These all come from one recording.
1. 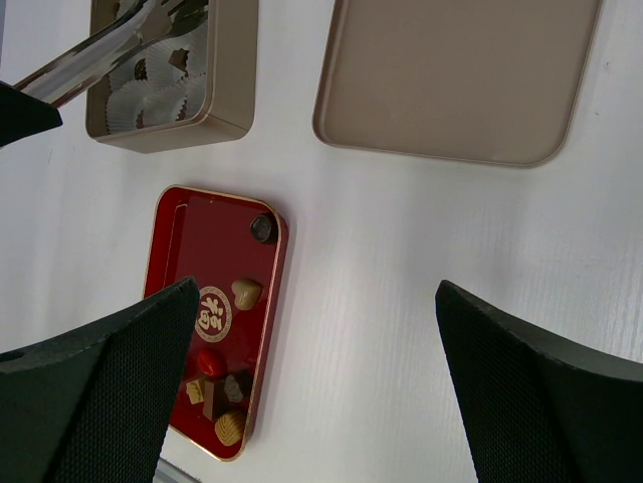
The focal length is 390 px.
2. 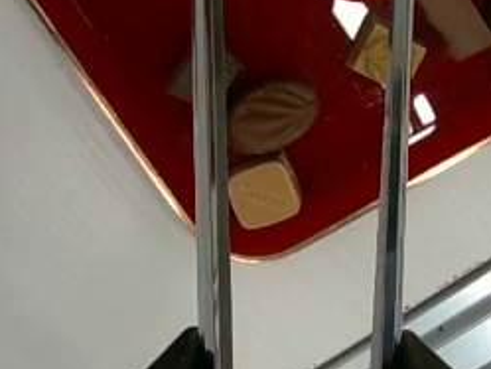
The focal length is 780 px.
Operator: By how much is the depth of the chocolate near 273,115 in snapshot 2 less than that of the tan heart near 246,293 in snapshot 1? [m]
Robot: 0.086 m
